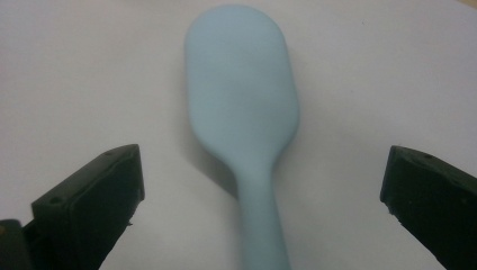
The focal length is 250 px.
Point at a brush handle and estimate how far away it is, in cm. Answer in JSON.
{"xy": [266, 257], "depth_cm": 15.1}
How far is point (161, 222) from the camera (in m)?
0.158
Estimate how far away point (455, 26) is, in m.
0.251
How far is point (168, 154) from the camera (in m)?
0.178
